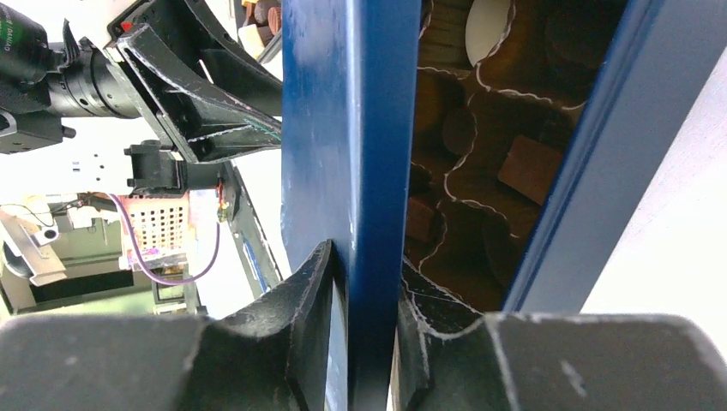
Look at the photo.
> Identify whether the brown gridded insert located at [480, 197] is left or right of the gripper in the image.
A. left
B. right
B
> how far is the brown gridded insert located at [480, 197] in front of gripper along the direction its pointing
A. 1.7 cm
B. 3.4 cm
A
